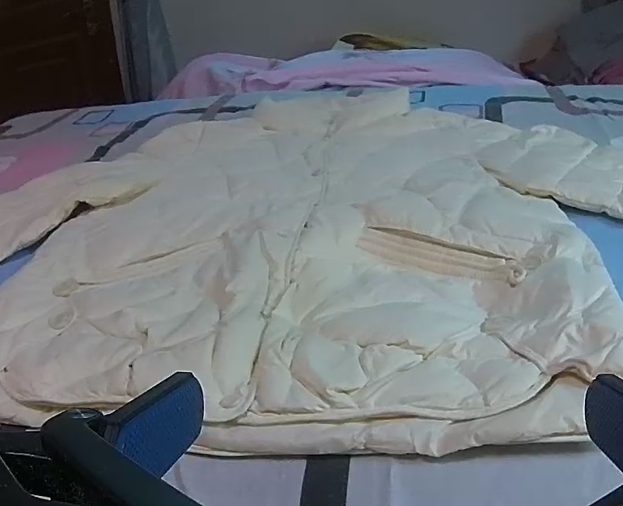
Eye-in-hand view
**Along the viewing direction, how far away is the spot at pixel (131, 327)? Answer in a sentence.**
I'd say 39.3 cm.

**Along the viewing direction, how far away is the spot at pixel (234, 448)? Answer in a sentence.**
I'd say 31.4 cm.

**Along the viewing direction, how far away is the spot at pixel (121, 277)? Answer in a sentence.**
I'd say 47.8 cm.

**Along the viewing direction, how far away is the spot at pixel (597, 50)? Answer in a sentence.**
I'd say 155.5 cm.

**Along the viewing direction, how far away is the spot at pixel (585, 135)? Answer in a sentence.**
I'd say 67.0 cm.

